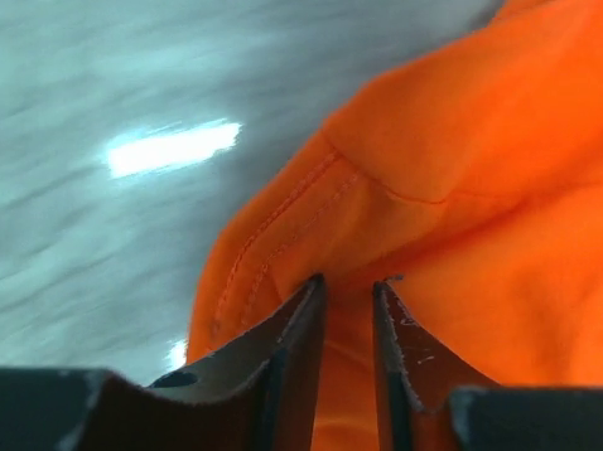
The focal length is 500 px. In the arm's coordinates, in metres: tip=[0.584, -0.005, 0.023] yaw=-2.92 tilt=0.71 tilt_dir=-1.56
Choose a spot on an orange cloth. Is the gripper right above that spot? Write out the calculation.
Orange cloth: at (560, 175)
Where the gripper would land: (346, 291)
Error right in the image ~ 0.063 m
Error up in the image ~ 0.035 m
Image right, in the arm's axes = (cos(yaw), sin(yaw)) = (cos(-2.92), sin(-2.92)) = (-0.976, -0.220)
Image up, in the arm's axes = (-sin(yaw), cos(yaw)) = (0.220, -0.976)
Move = error right * image right + error up * image up = 0.063 * (-0.976, -0.220) + 0.035 * (0.220, -0.976) = (-0.054, -0.048) m
Target = tip + move = (0.584, -0.005) + (-0.054, -0.048) = (0.530, -0.053) m
Length of the move = sqrt((-0.054)**2 + (-0.048)**2) = 0.072 m
Lined up (within 0.02 m)? 0.072 >= 0.02, so no
